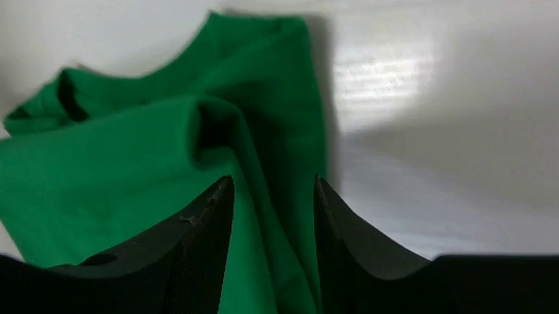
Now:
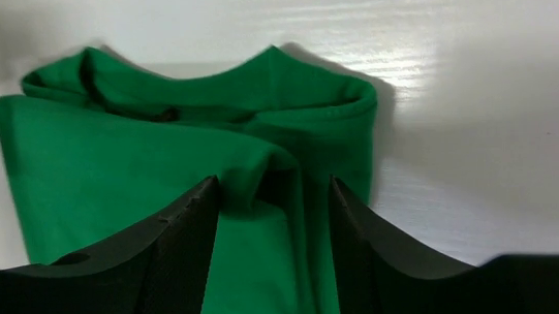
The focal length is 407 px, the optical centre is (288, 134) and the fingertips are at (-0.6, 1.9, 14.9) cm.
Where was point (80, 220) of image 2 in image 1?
[74, 231]
